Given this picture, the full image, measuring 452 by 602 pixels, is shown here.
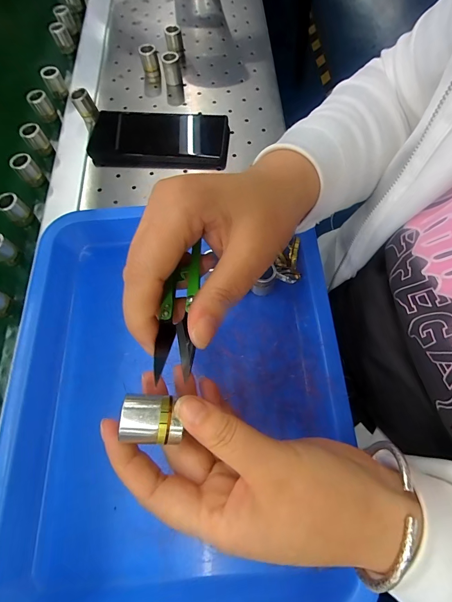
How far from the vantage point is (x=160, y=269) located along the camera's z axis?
139mm

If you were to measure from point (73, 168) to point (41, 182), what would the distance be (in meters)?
0.062

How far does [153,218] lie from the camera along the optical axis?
0.464 ft

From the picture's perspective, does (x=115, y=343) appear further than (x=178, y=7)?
No

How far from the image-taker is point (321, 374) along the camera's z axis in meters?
0.244

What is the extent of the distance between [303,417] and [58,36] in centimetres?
60.8

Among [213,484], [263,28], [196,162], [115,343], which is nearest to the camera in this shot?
[213,484]

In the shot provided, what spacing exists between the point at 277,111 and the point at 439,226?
29.0 centimetres

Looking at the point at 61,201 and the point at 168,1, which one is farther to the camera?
the point at 168,1

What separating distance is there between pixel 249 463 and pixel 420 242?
165 millimetres

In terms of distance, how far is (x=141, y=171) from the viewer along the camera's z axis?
38.1cm

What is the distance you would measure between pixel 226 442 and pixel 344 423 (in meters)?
0.117

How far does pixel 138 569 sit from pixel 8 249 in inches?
12.29

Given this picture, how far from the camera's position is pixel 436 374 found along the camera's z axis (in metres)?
0.190

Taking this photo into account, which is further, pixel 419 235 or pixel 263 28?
pixel 263 28

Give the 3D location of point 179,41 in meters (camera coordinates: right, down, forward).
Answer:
(-0.064, -0.362, 0.443)

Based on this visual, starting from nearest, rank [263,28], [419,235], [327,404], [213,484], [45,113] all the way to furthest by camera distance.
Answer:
[213,484], [419,235], [327,404], [45,113], [263,28]

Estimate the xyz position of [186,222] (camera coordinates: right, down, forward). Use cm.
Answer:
(-1.8, -3.5, 14.2)

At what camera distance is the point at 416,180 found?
0.672ft

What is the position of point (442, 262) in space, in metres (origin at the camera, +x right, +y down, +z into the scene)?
(0.127, -0.022, 0.182)

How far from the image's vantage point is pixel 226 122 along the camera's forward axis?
395 mm

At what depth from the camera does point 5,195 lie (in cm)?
34.1

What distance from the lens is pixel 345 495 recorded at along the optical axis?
13.3cm
